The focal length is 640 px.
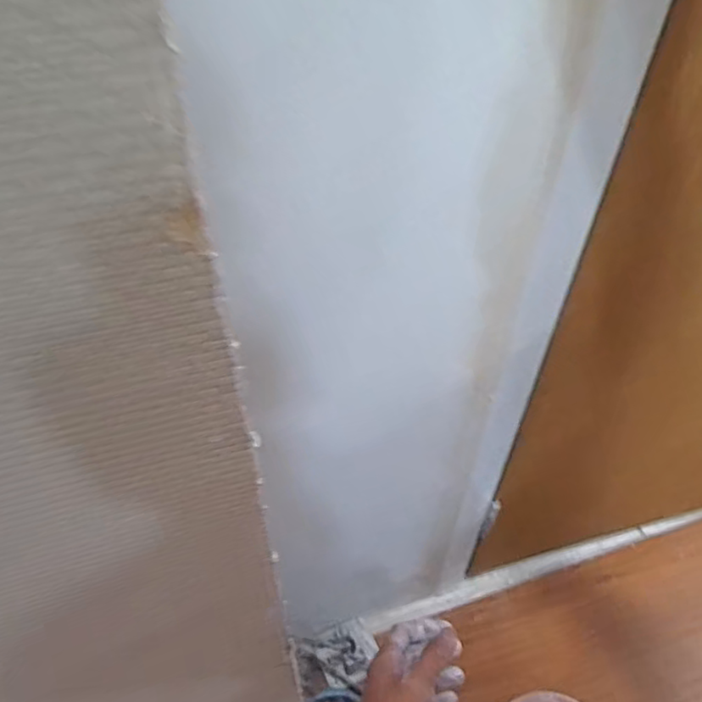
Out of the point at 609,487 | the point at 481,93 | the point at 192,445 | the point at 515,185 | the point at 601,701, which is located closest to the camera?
the point at 192,445

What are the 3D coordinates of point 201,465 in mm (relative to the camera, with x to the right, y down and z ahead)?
(-47, 37, 199)

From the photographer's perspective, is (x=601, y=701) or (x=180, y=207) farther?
(x=601, y=701)

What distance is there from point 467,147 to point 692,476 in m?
0.769

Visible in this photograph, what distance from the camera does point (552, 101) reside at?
43.3cm

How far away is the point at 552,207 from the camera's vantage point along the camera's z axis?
1.620 feet

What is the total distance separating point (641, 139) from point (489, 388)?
0.811 ft

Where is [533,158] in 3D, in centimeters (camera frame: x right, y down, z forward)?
(12.6, -12.8, 46.0)

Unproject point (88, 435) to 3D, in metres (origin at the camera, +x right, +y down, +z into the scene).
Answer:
(-0.071, 0.024, 0.174)

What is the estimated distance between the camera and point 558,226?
0.508 meters

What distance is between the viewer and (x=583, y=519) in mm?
975

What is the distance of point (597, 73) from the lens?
0.429m

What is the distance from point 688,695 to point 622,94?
2.771 feet

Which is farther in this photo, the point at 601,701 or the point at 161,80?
the point at 601,701

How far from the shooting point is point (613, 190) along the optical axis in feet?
1.626

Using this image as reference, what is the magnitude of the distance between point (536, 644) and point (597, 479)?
264mm

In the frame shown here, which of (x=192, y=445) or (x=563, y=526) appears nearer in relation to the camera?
(x=192, y=445)

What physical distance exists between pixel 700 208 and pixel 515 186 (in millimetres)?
189

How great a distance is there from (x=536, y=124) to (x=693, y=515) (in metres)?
0.888

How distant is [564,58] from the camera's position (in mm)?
415

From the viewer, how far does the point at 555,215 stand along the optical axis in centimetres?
50.0

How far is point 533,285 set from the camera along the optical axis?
21.30 inches

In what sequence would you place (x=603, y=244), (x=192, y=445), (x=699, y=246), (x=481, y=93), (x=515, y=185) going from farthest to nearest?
(x=699, y=246) → (x=603, y=244) → (x=515, y=185) → (x=481, y=93) → (x=192, y=445)
